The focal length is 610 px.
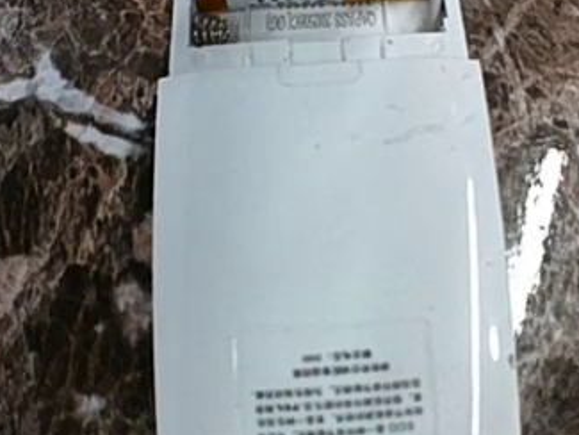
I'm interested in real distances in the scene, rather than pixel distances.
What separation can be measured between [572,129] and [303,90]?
0.186ft

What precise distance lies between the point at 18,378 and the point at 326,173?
68 millimetres

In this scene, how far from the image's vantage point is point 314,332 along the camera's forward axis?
0.286 ft

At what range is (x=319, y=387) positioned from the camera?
8.5cm

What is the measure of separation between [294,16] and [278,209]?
0.038m

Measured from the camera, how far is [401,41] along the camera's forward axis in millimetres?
100

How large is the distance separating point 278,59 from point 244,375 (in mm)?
51

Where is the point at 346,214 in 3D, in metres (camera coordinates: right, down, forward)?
(0.009, 0.000, 0.091)

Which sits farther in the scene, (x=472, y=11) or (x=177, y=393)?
(x=472, y=11)

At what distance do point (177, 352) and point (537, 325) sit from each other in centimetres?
6.4

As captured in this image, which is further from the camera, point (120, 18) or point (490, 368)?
point (120, 18)

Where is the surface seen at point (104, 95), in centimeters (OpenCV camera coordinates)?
(-3.7, -2.4, 11.6)

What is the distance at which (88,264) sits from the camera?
0.357 feet

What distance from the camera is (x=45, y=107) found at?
4.56 inches

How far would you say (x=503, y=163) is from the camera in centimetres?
11.1

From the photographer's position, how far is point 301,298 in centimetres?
8.9

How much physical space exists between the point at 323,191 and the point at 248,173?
0.012 meters

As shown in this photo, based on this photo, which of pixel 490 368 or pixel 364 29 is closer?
pixel 490 368

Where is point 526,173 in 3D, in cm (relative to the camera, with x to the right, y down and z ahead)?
(4.5, -0.8, 11.1)

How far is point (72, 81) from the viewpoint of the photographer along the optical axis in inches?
4.61

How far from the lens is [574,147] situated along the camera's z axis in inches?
4.40
